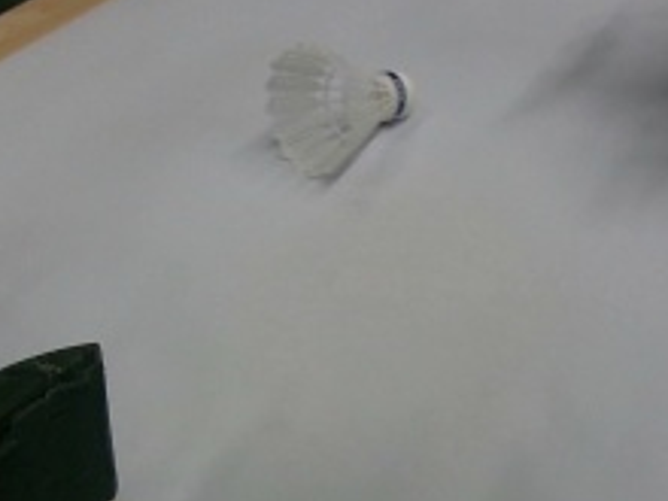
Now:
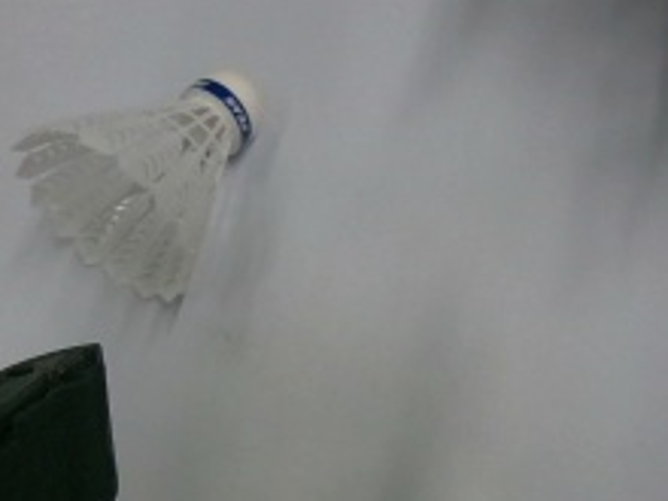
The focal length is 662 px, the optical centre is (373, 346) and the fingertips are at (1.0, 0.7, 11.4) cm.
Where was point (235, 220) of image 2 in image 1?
[381, 154]
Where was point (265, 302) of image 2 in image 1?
[386, 192]
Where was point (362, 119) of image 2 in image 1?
[479, 121]
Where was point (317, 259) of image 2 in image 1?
[426, 178]
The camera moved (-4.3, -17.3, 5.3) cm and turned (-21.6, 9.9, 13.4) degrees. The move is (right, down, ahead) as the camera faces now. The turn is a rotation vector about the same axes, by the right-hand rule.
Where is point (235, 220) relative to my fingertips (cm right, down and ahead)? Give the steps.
In image 1: (381, 154)
Lens distortion: small
Without the rotation = (381, 154) rotated by (21.6, -9.9, -13.4) degrees = (164, -153)
Shift in y = -153 - 220 = -373 px
Pixels from centre = -153 - 346 = -499 px
Depth = (focal length * move down - pixels from centre * move ahead) / shift = (662 * (-17.3) - (-499) * 5.3) / (-373) = (-11452.6 - (-2644.7)) / (-373) = -8807.9 / (-373) = 23.6 cm
Right of the camera = (x - centre x) * depth / focal length = (235 - 373) * 23.6 / 662 = -4.9 cm
Down from the camera = (y - centre y) * depth / focal length = (220 - 346) * 23.6 / 662 = -4.5 cm
Offset = (right, down, depth) - fingertips = (-4.9, -4.5, 23.6) - (1.0, 0.7, 11.4) = (-5.9, -5.2, 12.2) cm
Between the fingers? no
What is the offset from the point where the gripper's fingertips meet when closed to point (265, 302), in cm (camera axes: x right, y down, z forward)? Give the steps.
In image 1: (386, 192)
Lens distortion: small
Without the rotation = (386, 192) rotated by (21.6, -9.9, -13.4) degrees = (185, -100)
Shift in y = -100 - 302 = -402 px
Pixels from centre = -100 - 346 = -446 px
Depth = (focal length * move down - pixels from centre * move ahead) / shift = (662 * (-17.3) - (-446) * 5.3) / (-402) = (-11452.6 - (-2363.8)) / (-402) = -9088.8 / (-402) = 22.6 cm
Right of the camera = (x - centre x) * depth / focal length = (265 - 373) * 22.6 / 662 = -3.7 cm
Down from the camera = (y - centre y) * depth / focal length = (302 - 346) * 22.6 / 662 = -1.5 cm
Offset = (right, down, depth) - fingertips = (-3.7, -1.5, 22.6) - (1.0, 0.7, 11.4) = (-4.7, -2.2, 11.2) cm
Between the fingers? no
